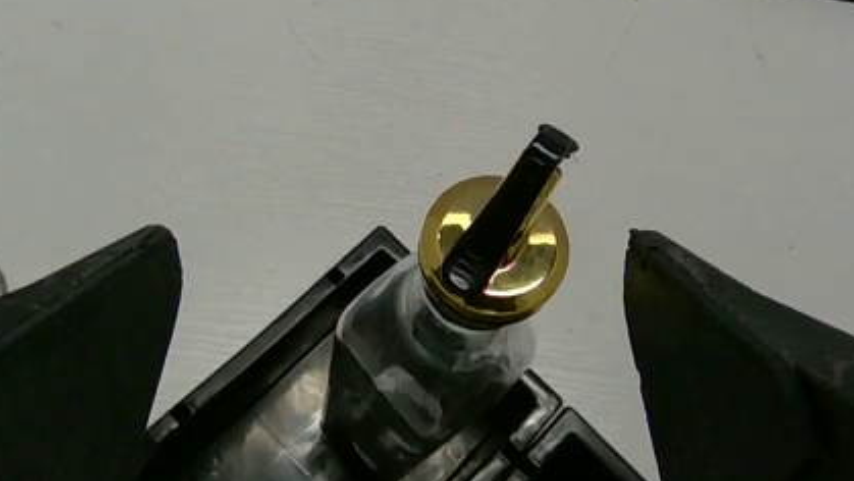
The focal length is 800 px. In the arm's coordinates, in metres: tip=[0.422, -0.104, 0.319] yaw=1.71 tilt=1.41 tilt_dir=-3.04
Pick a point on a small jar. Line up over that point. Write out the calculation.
Small jar: pixel (435, 343)
Going straight down, the gripper lands at: (305, 479)
Error right in the image ≈ 0.022 m
Error up in the image ≈ 0.005 m
Image right, in the arm's axes = (cos(yaw), sin(yaw)) = (cos(1.71), sin(1.71)) = (-0.139, 0.990)
Image up, in the arm's axes = (-sin(yaw), cos(yaw)) = (-0.990, -0.139)
Move = error right × image right + error up × image up = 0.022 × (-0.139, 0.990) + 0.005 × (-0.990, -0.139) = (-0.008, 0.021) m
New position = tip + move = (0.422, -0.104) + (-0.008, 0.021) = (0.414, -0.083) m
Distance to move = √((-0.008)² + 0.021²) = 0.022 m
Lined up already (within 0.02 m)? 0.022 ≥ 0.02, so no
